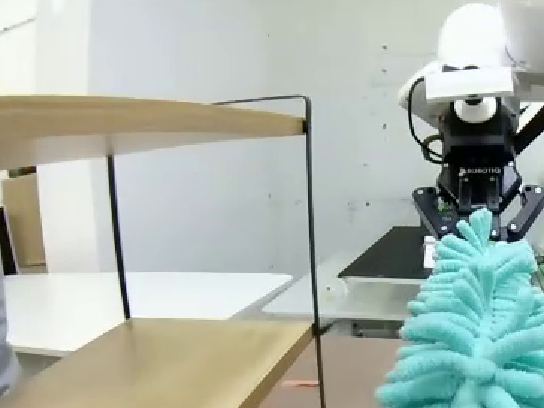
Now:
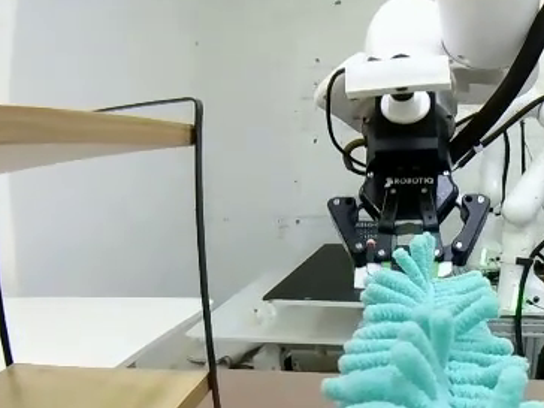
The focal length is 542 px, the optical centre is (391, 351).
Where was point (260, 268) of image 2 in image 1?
[332, 248]
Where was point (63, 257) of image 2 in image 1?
[142, 237]
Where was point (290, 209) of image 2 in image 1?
[360, 192]
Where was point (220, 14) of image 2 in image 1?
[286, 3]
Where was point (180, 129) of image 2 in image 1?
[293, 121]
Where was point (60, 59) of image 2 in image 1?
[135, 49]
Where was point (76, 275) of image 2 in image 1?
[155, 254]
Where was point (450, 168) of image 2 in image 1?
[514, 159]
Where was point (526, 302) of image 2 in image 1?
out of view
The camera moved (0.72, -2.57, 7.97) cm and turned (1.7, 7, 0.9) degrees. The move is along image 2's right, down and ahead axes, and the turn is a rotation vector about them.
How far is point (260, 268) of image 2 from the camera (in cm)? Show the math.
Same point in image 1: (332, 248)
Lens distortion: small
Corrected for the turn = (332, 248) rotated by (-1.7, -7, -0.9) degrees = (263, 264)
Parallax in y = 264 - 268 = -4 px, too small to triangulate
Estimated depth ≈ 331.5 cm
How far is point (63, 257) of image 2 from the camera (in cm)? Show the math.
Same point in image 1: (142, 237)
Lens distortion: too large to triangulate
Estimated depth ≈ 175.7 cm
